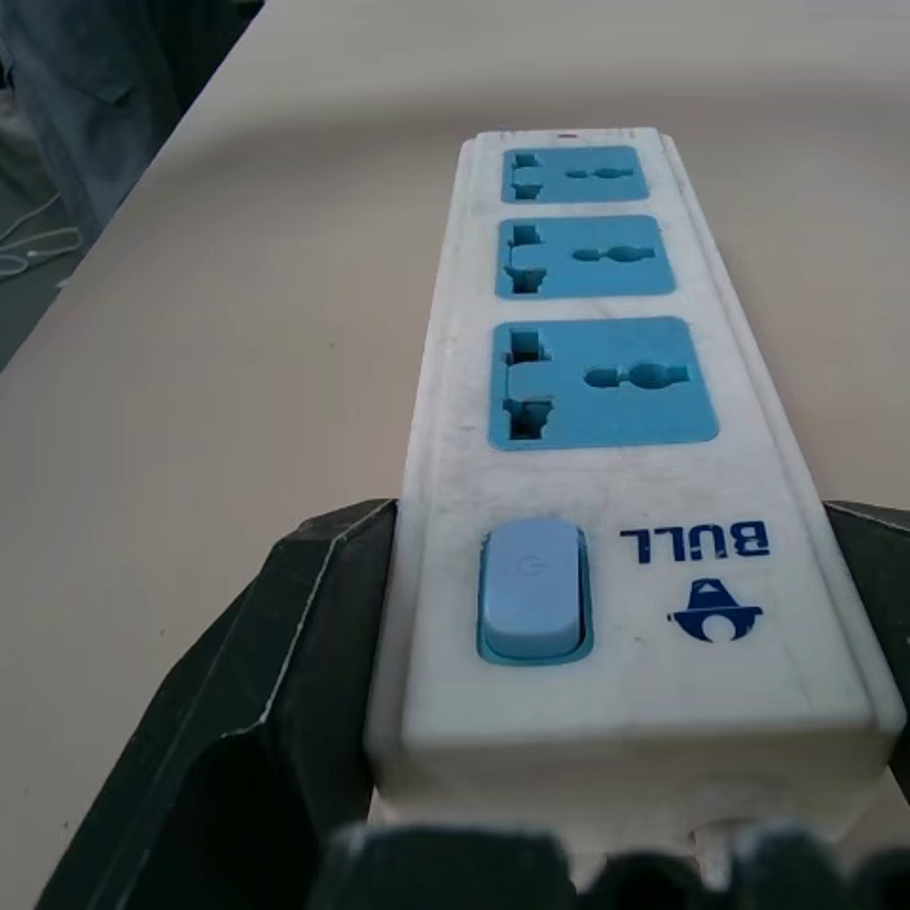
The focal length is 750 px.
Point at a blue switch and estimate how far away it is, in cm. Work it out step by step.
Location: (533, 615)
Edge pixels: (480, 591), (586, 591)
Span in the image = 586 - 480 = 106 px
Physical span ~ 1.1 cm
Depth = focal length * physical span / span in the image = 750 * 1.1 / 106 = 7.8 cm
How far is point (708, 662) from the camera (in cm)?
7.6
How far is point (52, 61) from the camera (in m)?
0.797
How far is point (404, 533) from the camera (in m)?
0.090
